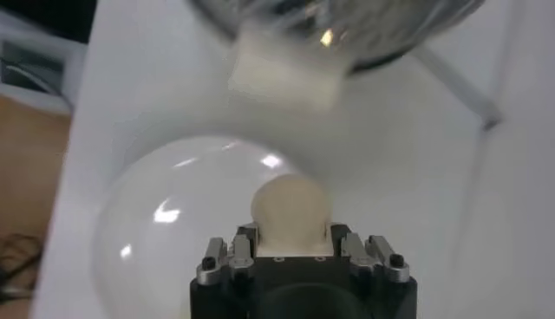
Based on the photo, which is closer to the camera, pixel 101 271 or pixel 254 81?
pixel 254 81

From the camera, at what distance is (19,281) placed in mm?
1041

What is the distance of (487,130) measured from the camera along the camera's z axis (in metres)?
0.449

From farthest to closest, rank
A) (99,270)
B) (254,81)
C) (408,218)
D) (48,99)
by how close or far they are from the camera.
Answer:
(48,99) > (408,218) > (99,270) > (254,81)

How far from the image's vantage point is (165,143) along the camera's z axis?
0.388 m

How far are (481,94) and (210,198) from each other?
0.441m

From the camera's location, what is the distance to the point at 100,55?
37.4 centimetres

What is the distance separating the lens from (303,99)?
0.727 feet

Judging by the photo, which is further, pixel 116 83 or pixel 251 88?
pixel 116 83

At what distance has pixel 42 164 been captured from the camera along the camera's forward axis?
1056mm

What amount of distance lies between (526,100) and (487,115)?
0.228 ft

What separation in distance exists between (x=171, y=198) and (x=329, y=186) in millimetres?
220

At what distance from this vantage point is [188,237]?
0.392 meters

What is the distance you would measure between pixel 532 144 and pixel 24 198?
148.6 cm

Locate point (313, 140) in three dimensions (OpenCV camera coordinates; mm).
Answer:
(47, -32, 415)

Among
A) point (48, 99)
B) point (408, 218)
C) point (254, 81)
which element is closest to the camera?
point (254, 81)

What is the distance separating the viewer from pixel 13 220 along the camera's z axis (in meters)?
1.053

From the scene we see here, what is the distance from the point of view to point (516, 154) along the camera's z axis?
17.84 inches

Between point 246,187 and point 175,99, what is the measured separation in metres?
0.153

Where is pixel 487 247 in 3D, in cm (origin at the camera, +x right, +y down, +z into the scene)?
(33.3, 13.6, 45.9)

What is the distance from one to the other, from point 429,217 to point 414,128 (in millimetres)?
140

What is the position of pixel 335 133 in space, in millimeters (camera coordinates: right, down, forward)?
(79, -43, 419)
